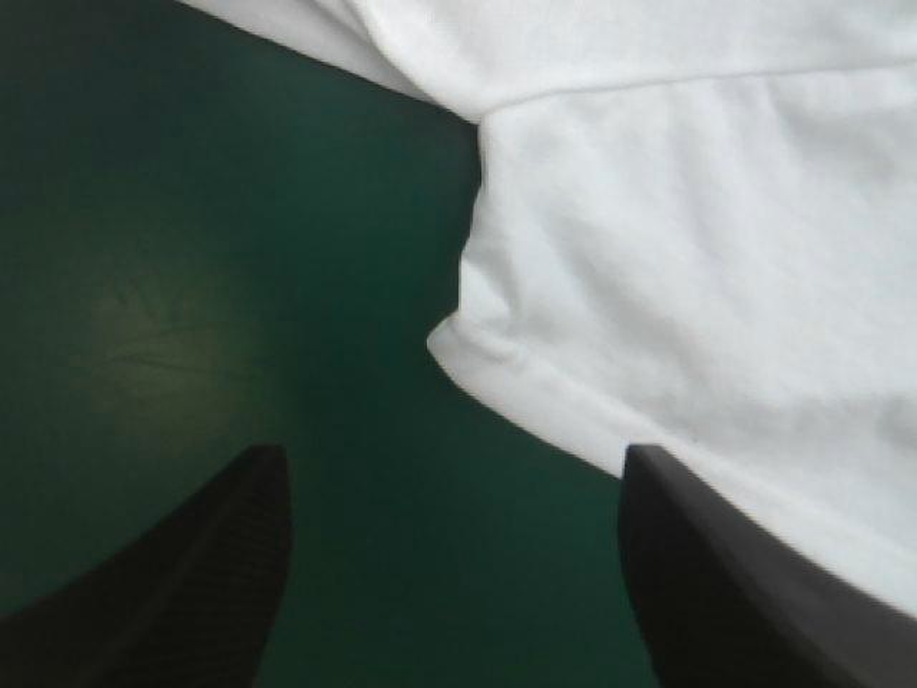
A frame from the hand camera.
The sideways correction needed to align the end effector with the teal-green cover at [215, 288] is 67 mm to the left.
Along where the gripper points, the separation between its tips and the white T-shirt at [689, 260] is 87 mm.
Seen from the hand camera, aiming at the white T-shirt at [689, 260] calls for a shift up.
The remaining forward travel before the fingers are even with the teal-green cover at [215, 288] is 88 mm.
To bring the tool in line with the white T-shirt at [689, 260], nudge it right.
